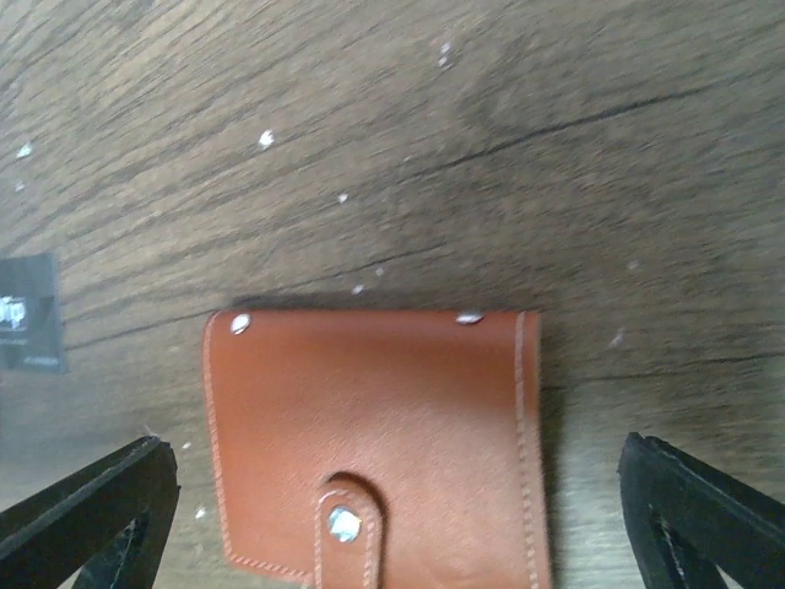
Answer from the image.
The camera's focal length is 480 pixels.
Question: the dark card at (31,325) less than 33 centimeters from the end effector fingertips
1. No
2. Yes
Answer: 2.

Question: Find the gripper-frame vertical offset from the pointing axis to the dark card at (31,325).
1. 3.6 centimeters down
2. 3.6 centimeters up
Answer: 1.

